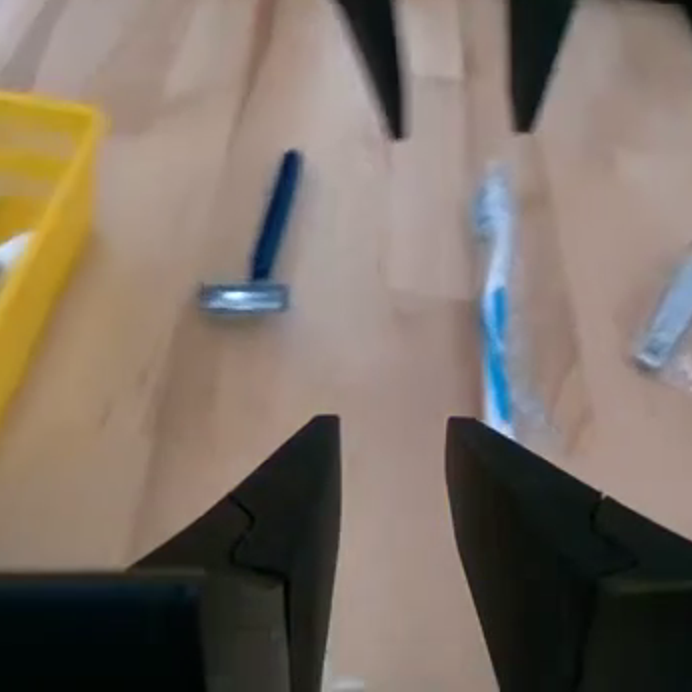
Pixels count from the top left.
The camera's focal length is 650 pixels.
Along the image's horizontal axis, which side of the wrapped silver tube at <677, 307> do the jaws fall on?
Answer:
left
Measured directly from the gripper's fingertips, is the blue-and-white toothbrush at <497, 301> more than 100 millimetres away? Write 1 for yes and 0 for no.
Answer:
1
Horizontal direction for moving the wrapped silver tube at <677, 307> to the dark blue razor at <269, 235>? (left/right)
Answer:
left
